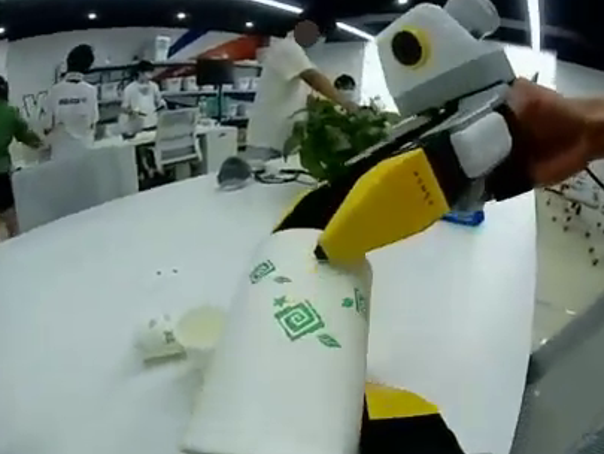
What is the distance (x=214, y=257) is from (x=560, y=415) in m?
0.648

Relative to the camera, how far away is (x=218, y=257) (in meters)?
0.632

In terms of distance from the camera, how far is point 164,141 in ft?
9.202

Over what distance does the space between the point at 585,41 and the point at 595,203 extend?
264.8 centimetres

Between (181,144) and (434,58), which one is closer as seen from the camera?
(434,58)

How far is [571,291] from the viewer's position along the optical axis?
5.766 feet

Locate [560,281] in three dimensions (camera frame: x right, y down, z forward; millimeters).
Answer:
(2086, 439, 1914)

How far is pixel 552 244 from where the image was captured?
8.365 ft

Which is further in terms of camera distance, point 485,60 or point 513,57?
point 513,57

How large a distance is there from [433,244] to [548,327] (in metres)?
1.581

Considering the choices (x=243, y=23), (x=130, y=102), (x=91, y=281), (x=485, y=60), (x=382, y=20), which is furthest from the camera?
(x=243, y=23)

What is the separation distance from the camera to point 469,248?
0.675 m

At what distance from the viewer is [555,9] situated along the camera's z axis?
8.301 ft

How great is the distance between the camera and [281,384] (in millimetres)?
75

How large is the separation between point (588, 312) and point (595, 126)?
0.953 feet

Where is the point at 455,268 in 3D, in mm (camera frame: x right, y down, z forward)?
(315, 84, 592)

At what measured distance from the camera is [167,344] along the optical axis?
34.9 cm

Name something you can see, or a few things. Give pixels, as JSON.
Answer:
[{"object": "table", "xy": [58, 327]}]
